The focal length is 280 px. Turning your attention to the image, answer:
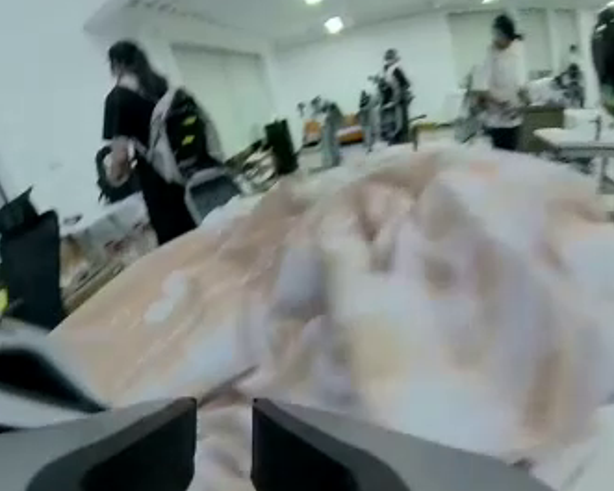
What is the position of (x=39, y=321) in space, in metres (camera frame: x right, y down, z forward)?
(-1.130, 0.326, 0.831)

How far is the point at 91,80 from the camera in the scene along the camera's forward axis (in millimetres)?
1915

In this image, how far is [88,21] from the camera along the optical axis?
1.718m

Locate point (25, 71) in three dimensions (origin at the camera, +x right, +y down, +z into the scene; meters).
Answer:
(-2.063, -1.469, 1.298)

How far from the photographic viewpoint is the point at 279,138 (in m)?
5.356

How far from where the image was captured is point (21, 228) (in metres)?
0.880

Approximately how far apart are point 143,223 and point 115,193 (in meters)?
0.350

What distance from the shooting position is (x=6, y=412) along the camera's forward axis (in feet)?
0.274

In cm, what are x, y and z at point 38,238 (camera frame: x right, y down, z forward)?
(-117.5, -5.5, 88.4)

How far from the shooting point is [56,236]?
0.897 meters

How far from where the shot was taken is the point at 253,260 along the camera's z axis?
0.406 meters

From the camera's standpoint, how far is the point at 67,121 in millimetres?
1715

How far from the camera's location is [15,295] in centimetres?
85.3
